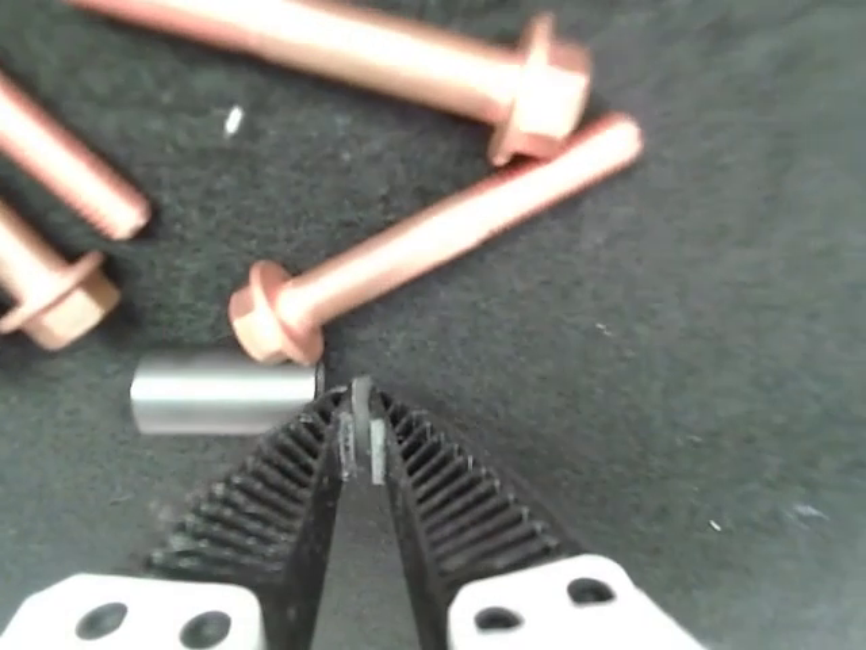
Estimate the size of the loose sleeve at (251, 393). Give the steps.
Real span ≈ 3.6 cm
Opposite edges: (130, 393), (318, 393)
Span in the image = 318 − 130 = 188 px
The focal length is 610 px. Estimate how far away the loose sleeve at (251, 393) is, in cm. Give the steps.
Depth = focal length × real span ÷ span in the image = 610 × 3.6 ÷ 188 = 11.7 cm
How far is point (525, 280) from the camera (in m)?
0.12
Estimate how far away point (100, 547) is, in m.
0.16
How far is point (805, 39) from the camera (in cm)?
9.8
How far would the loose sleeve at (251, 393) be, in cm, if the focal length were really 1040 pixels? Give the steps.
Depth = focal length × real span ÷ span in the image = 1040 × 3.6 ÷ 188 = 19.9 cm
